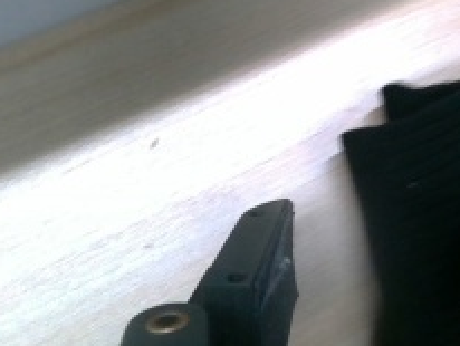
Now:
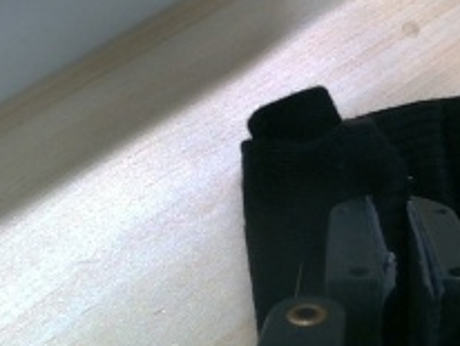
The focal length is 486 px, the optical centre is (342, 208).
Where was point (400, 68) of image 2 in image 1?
out of view
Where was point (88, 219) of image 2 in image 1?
[355, 70]
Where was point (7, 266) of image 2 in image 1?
[275, 100]
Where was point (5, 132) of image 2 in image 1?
out of view
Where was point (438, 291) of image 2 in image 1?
on the gripper
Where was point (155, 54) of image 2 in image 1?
out of view
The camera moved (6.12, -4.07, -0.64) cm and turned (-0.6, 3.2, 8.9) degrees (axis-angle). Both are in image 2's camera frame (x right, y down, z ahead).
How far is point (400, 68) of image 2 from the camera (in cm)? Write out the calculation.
Match in image 1: out of view, so can't triangulate
Estimated depth: about 16.4 cm
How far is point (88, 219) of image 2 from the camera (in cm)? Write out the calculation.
Match in image 1: (355, 70)
Lens distortion: small
With the camera's turn undone = (355, 70) rotated by (0.6, -3.2, -8.9) degrees = (306, 66)
Disparity in x = 306 - 88 = 218 px
Pixels from centre = 306 - 342 = -36 px
Depth = (focal length * move right - pixels from centre * move ahead) / disparity = (486 * 6.12 - (-36) * (-0.64)) / 218 = (2974.32 - 23.04) / 218 = 2951.28 / 218 = 13.5 cm
